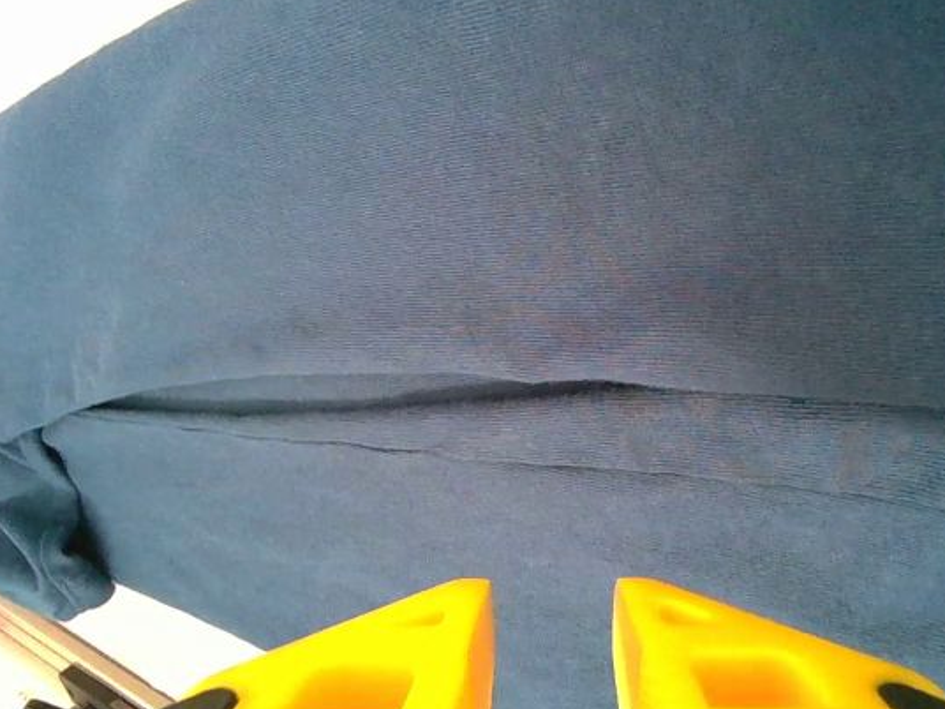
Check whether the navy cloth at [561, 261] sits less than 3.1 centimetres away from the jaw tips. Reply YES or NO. NO
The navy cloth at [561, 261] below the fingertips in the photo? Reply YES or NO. NO
